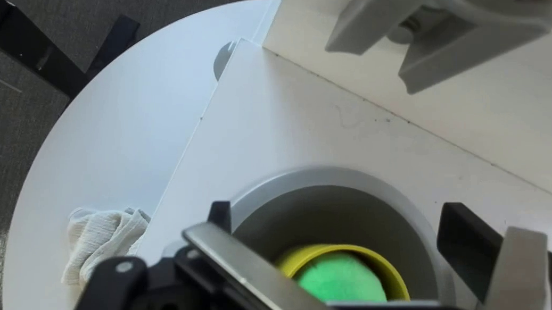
Along the viewing direction, how far away is the spot at pixel [112, 216]? Reply in plain English.
591 mm or so.
How far from the camera would you say the spot at pixel [518, 109] is? Reply in plain English.
About 199 mm from the camera.
Depth-wise, which is further back, the spot at pixel [427, 150] or the spot at pixel [125, 199]? Reply in plain English.
My answer is the spot at pixel [125, 199].
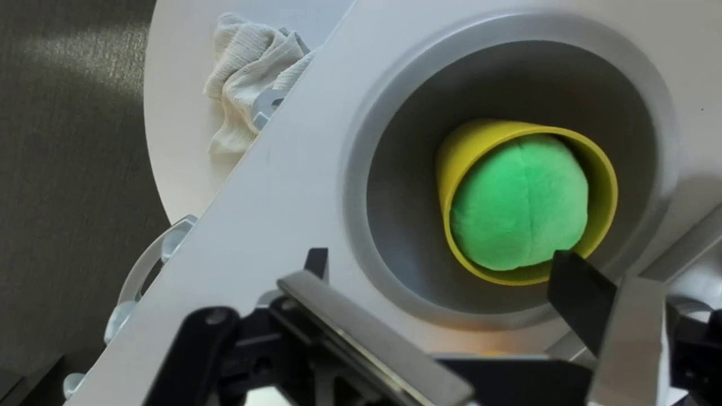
Along the viewing direction, how far away is the yellow cup at pixel [449, 163]? Reply in plain English.
192 mm or so.
How far from the camera would you say the round sink at pixel [361, 247] is? Reply in plain English.
About 214 mm from the camera.
Depth-wise, which is further back, the spot at pixel [386, 365] or the green plushie at pixel [522, 203]? Reply in plain English.
My answer is the green plushie at pixel [522, 203].
